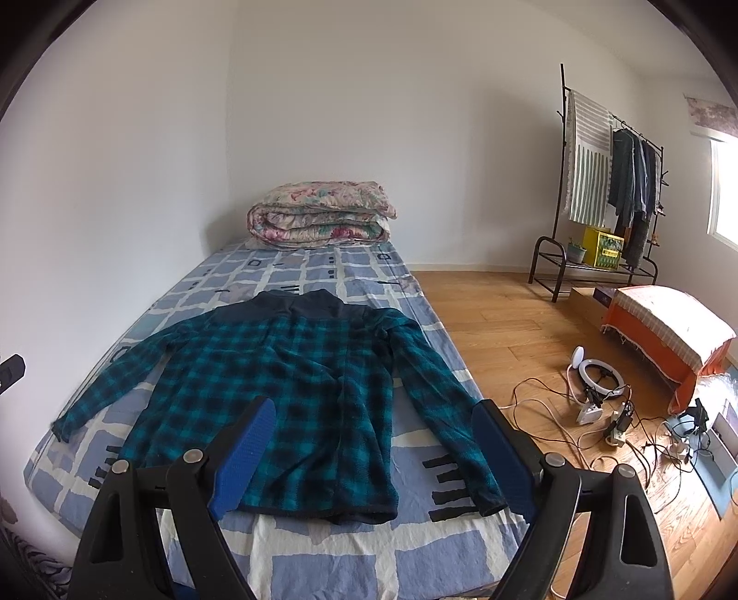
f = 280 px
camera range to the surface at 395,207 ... 1.75m
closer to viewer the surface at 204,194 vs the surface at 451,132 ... the surface at 204,194
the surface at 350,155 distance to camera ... 1.55m
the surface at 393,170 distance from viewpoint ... 1.63m
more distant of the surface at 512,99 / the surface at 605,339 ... the surface at 512,99
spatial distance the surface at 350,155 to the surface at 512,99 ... 1.29m
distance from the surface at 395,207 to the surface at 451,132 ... 0.67m
